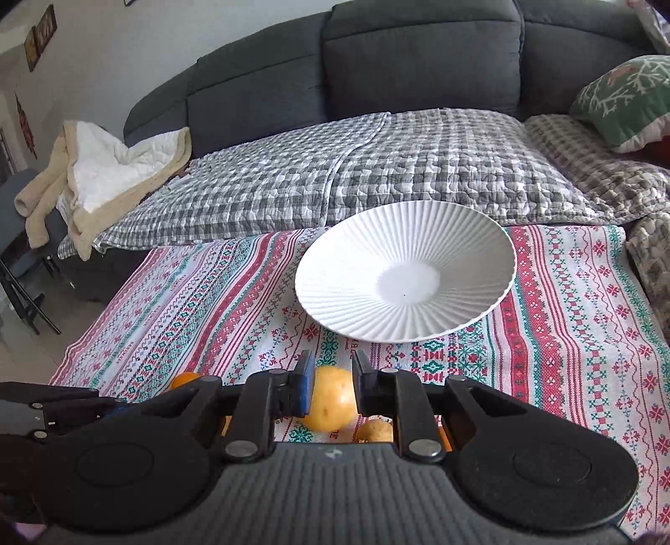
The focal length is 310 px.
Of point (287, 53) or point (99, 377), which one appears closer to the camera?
point (99, 377)

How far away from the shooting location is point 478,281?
25.1 centimetres

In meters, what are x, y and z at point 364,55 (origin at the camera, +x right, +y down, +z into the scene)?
(0.089, -0.632, 0.687)

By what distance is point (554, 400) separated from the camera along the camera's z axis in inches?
6.65

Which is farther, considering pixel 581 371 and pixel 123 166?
pixel 123 166

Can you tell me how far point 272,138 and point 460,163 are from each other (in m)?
0.628

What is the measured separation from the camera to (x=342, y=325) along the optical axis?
9.58 inches

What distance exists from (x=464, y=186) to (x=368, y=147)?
21.9 cm

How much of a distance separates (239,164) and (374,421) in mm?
656

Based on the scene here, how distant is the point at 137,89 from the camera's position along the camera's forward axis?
3.720 feet

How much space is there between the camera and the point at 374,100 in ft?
2.424

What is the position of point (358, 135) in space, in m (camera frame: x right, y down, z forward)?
(0.055, -0.318, 0.610)

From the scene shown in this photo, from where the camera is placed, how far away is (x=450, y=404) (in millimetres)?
84

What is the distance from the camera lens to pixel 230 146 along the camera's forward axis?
952 millimetres

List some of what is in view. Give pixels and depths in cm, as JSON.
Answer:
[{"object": "yellow fruit", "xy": [331, 405], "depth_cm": 19.7}]

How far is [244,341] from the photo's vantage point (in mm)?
298

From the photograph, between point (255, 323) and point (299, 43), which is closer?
point (255, 323)

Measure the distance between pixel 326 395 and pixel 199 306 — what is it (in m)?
0.244
